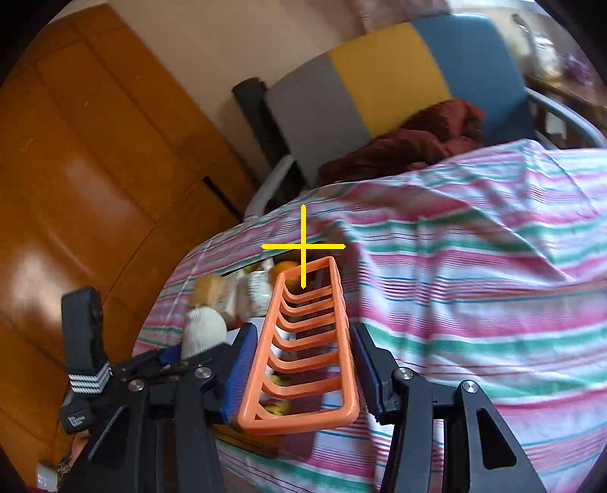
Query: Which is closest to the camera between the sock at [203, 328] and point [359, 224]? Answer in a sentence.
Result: Comparing how far the sock at [203, 328] and point [359, 224] are from the camera, the nearer is the sock at [203, 328].
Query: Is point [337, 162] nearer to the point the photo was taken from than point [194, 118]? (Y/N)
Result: Y
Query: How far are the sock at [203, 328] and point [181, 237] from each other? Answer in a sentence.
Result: distance from the sock at [203, 328] to point [181, 237] is roughly 95.4 cm
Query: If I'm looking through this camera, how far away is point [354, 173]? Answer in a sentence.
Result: The distance between the lens and point [354, 173] is 66.6 cm.
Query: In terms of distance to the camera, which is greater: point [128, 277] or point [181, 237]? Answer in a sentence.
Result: Checking point [128, 277] against point [181, 237], the farther from the camera turns out to be point [181, 237].
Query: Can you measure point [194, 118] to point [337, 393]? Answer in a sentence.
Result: Point [337, 393] lies at a distance from point [194, 118] of about 151.6 cm.
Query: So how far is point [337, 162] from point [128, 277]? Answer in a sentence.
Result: The direct distance between point [337, 162] and point [128, 277] works out to 97.7 cm.
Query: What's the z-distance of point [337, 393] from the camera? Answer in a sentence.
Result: From the viewpoint of this photo, point [337, 393] is 21.6 cm away.
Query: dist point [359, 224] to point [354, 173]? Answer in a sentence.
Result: From point [359, 224] to point [354, 173] it is 37.2 cm.
